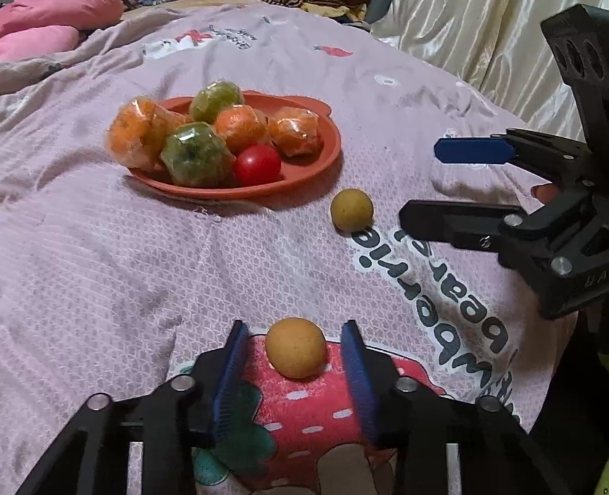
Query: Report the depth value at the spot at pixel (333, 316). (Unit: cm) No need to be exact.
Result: ~14 centimeters.
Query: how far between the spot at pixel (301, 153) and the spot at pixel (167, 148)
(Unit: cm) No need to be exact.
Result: ~10 centimeters.
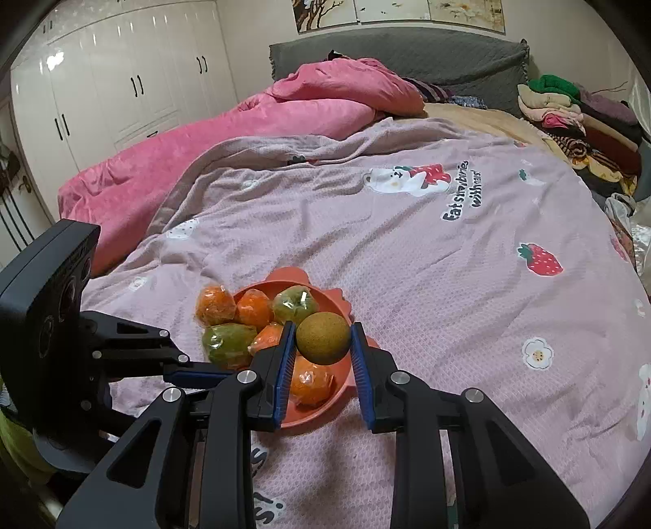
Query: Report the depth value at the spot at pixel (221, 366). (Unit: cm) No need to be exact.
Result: ~19 centimeters.
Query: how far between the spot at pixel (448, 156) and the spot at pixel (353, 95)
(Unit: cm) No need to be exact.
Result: ~45 centimeters.
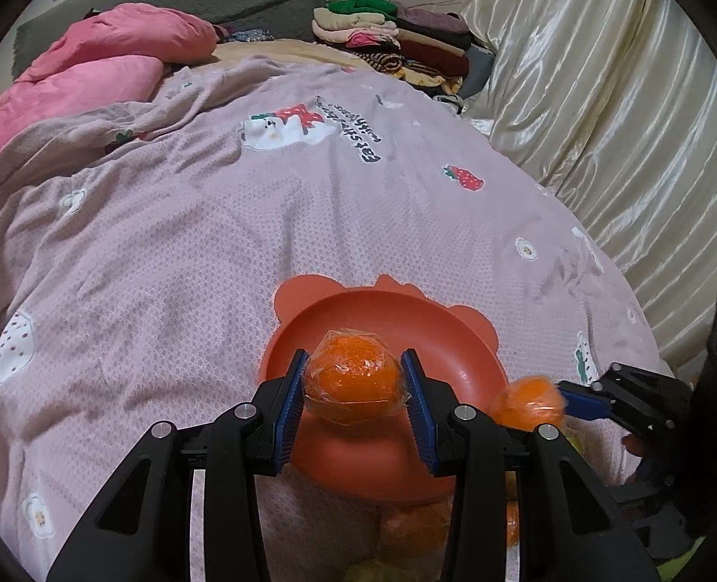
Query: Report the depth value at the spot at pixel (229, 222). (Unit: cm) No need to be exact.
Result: ~19 centimeters.
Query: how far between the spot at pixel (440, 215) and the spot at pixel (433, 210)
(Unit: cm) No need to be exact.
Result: ~1 centimeter.
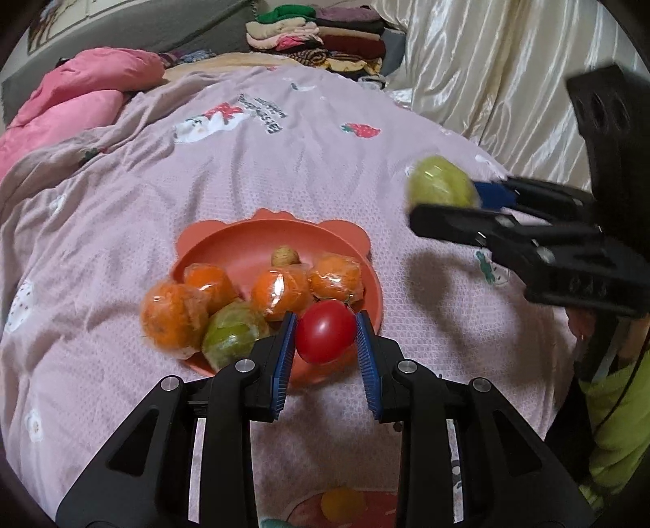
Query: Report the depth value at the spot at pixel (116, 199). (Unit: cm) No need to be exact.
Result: ~19 centimeters.
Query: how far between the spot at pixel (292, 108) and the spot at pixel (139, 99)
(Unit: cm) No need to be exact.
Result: ~51 centimeters.
